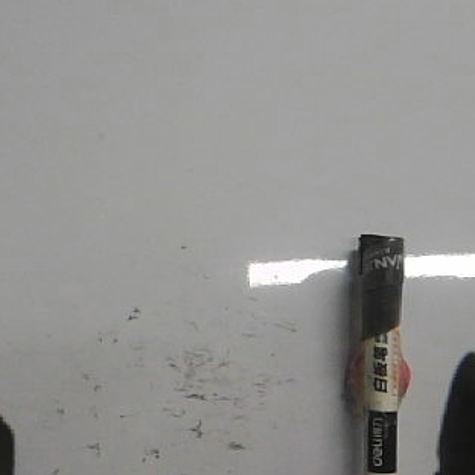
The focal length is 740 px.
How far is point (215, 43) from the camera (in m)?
0.380
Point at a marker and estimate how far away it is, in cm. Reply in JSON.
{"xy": [384, 370], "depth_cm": 34.8}
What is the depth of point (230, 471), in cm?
36.8
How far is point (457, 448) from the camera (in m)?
0.109
